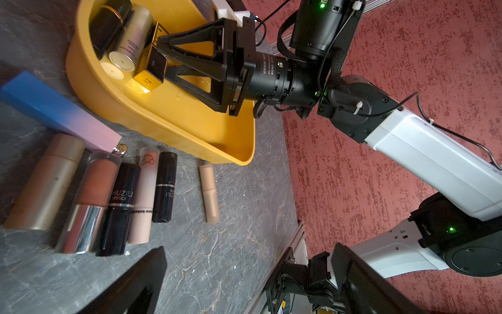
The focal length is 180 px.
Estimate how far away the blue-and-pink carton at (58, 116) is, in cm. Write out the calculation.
Physical span ≈ 2.4 cm
Edge pixels: (52, 128), (67, 99)
Span in pixels = √((67 − 52)² + (128 − 99)²) = 33 px
Depth = focal length × physical span / span in pixels = 180 × 2.4 / 33 = 13.1 cm
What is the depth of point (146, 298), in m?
0.08
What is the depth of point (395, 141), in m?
0.21
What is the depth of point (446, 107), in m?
0.56
